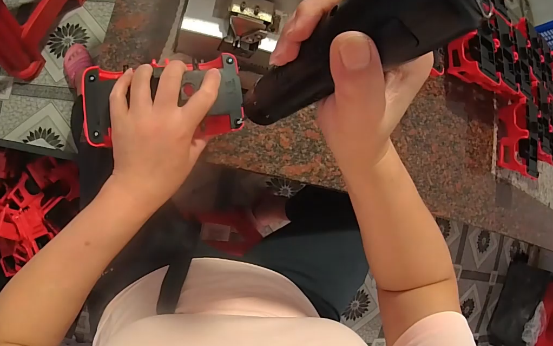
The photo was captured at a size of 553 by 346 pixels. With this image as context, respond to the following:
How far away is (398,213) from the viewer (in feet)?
0.81

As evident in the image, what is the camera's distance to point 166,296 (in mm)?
334

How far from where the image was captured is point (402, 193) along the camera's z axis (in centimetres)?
24.0

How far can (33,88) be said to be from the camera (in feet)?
2.90

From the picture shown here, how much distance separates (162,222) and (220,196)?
1.971 feet

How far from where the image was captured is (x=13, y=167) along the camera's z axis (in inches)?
29.27

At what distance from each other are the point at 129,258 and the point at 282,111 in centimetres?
31.1

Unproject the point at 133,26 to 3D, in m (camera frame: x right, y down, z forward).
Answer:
(-0.170, -0.193, 0.368)

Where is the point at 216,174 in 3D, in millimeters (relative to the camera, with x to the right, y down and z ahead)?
(-190, 5, 1044)

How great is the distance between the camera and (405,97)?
0.533 ft

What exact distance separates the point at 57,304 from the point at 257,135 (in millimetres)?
300

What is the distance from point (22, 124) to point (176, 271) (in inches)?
35.67

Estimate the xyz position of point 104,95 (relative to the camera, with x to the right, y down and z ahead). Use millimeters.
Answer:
(-156, -77, 275)

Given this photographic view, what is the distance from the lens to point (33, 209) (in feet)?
2.31

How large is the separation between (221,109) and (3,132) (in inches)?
38.85

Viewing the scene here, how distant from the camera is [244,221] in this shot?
3.013 feet

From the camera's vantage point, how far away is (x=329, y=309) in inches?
20.35
